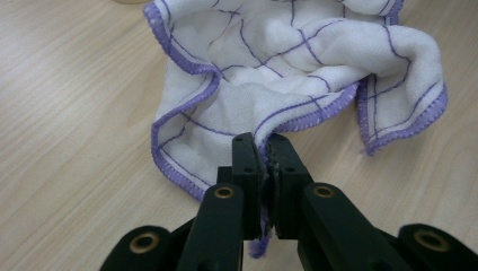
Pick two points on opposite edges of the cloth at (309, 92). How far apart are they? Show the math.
Actual size ≈ 13.6 cm
Endpoints: (161, 100), (444, 85)
Size in pixels = √((444 - 161)² + (100 - 85)²) = 283 px
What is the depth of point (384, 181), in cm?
13.5
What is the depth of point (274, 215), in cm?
8.0
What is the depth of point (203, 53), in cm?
15.6
